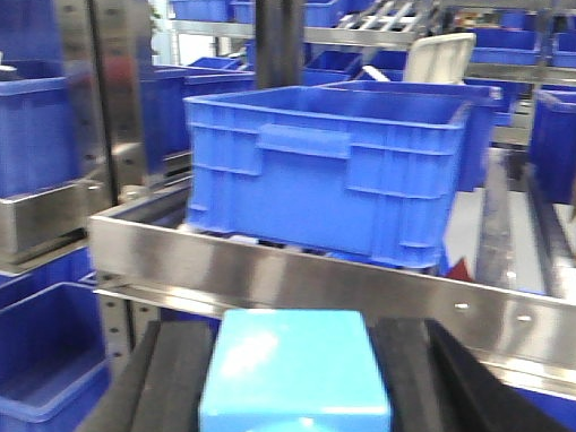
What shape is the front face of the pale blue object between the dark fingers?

roughly rectangular, wider toward the bottom

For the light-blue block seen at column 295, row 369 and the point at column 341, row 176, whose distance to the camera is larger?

the point at column 341, row 176

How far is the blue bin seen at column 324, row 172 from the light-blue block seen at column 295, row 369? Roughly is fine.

54 centimeters

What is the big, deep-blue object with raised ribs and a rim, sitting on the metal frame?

a plastic bin

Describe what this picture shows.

A gripper's dark fingers are at a light-blue block in the foreground, with blue plastic bins on and around shiny metal frames behind it.

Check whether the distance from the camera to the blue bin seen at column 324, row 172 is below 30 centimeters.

nope

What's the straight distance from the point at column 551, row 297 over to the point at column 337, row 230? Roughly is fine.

24 centimeters

